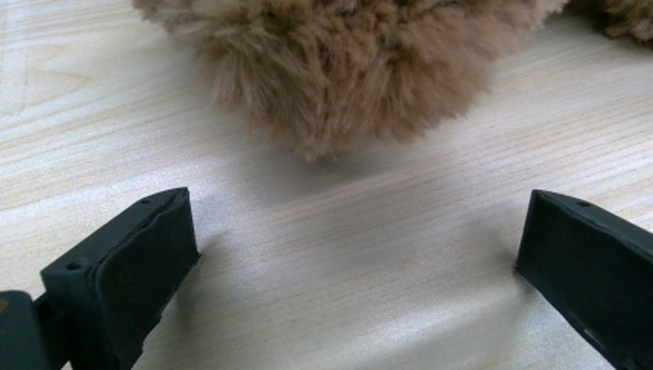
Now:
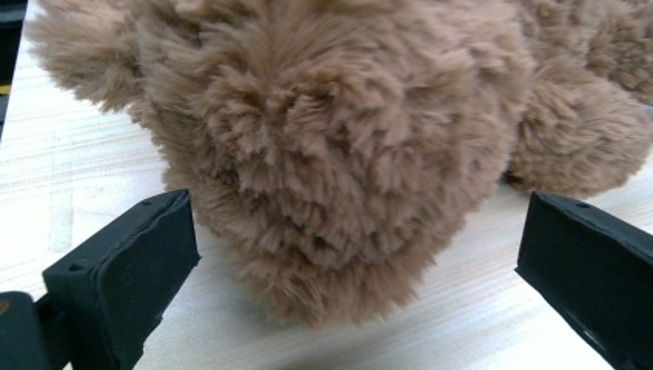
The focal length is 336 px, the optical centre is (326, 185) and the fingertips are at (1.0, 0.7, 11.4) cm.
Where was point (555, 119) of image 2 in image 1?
out of view
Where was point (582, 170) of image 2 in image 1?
out of view
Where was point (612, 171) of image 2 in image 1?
out of view
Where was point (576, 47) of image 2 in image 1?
out of view
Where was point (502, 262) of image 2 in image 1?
[591, 125]
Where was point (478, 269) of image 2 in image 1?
[555, 132]
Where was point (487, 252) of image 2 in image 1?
[568, 113]
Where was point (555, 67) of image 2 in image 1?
out of view
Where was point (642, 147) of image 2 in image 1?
out of view
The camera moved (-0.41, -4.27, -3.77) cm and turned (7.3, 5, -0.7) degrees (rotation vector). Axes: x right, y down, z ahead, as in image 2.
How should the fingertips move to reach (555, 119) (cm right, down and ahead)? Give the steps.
Same point in image 1: out of view, so can't triangulate
Depth ~ 15.2 cm
Right of the camera = (x - centre x) * depth / focal length = (555 - 326) * 15.2 / 336 = 10.4 cm
Down from the camera = (y - centre y) * depth / focal length = (119 - 185) * 15.2 / 336 = -3.0 cm
From the fingertips = (right, down, depth) - fingertips = (10.4, -3.0, 15.2) - (1.0, 0.7, 11.4) = (9.4, -3.7, 3.8) cm
If I closed now, would that point be between the fingertips? no
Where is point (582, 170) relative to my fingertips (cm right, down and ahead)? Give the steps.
Same point in image 1: out of view, so can't triangulate
Depth ~ 16.1 cm
Right of the camera = (x - centre x) * depth / focal length = (582 - 326) * 16.1 / 336 = 12.3 cm
Down from the camera = (y - centre y) * depth / focal length = (170 - 185) * 16.1 / 336 = -0.7 cm
From the fingertips = (right, down, depth) - fingertips = (12.3, -0.7, 16.1) - (1.0, 0.7, 11.4) = (11.3, -1.4, 4.7) cm
If I closed now, would that point be between the fingertips? no
